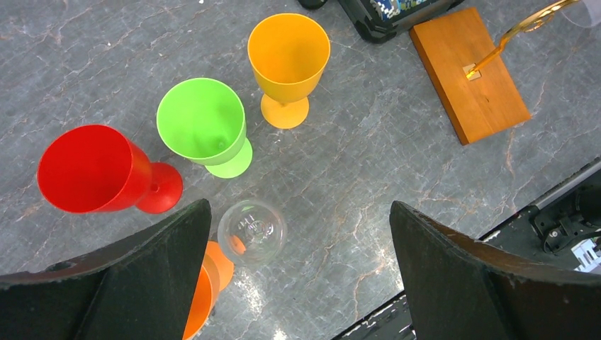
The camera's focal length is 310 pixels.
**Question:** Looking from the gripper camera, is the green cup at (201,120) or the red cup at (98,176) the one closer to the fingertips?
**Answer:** green cup

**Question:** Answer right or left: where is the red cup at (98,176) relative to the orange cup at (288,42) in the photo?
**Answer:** left

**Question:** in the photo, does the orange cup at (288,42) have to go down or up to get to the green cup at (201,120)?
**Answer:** down

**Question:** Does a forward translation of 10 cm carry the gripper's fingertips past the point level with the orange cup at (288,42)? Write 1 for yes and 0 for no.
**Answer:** 0

